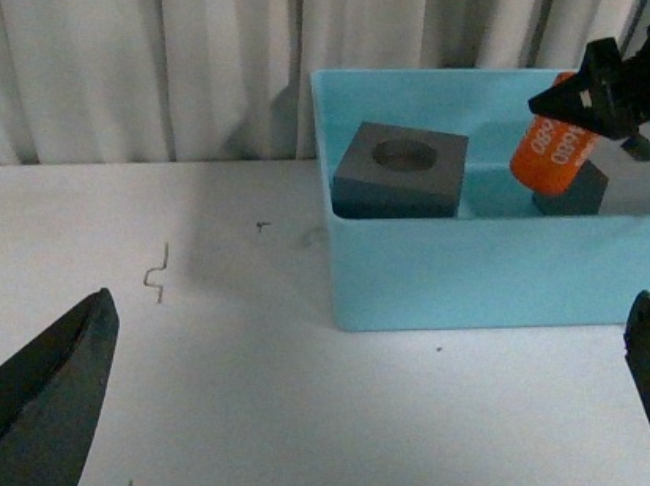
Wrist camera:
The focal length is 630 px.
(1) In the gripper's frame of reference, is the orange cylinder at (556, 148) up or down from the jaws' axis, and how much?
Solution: 13.3 cm down.
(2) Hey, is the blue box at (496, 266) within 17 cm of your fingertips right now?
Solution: No.
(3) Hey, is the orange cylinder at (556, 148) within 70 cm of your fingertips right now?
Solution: Yes.
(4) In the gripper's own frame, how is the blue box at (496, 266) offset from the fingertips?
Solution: 11.7 cm right, 18.8 cm down and 23.9 cm forward.
